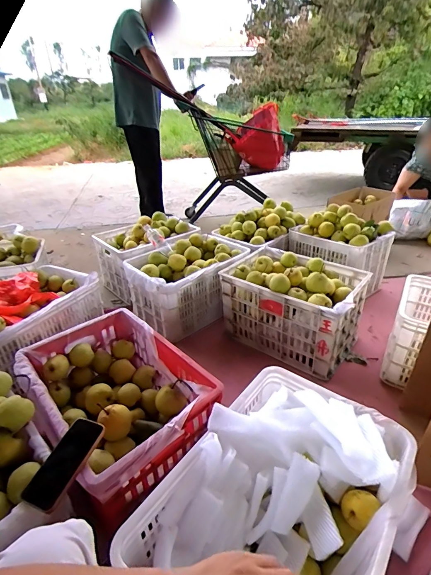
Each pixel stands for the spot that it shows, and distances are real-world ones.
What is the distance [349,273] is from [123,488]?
3.493ft

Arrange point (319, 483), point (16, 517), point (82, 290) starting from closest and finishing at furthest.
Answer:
point (16, 517)
point (319, 483)
point (82, 290)

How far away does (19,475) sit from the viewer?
595 millimetres

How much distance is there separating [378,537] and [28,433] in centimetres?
69.0

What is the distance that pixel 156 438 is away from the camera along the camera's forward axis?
654 millimetres

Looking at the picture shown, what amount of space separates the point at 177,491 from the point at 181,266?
97.0cm

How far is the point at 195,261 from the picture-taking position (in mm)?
1478

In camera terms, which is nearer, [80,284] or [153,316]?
[80,284]

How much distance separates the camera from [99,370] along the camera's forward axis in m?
1.016

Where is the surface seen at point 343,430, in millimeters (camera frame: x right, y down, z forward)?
(262, 291, 661)

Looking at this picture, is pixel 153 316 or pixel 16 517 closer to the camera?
pixel 16 517

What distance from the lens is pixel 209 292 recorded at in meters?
1.421

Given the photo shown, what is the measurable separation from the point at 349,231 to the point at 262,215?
45.4 cm

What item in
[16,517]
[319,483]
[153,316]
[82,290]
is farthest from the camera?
[153,316]

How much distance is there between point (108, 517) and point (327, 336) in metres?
0.798

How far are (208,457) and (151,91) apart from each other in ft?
7.344

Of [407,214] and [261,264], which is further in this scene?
[407,214]

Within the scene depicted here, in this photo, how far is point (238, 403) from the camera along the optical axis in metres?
0.760

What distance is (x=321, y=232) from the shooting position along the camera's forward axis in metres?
1.632

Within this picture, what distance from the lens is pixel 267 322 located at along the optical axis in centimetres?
123.9

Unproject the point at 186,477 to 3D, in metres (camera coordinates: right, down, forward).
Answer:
(-0.056, 0.366, 0.624)

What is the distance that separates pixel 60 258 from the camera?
2137 millimetres

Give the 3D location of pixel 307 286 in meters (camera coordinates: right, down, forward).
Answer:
(0.331, -0.004, 1.160)
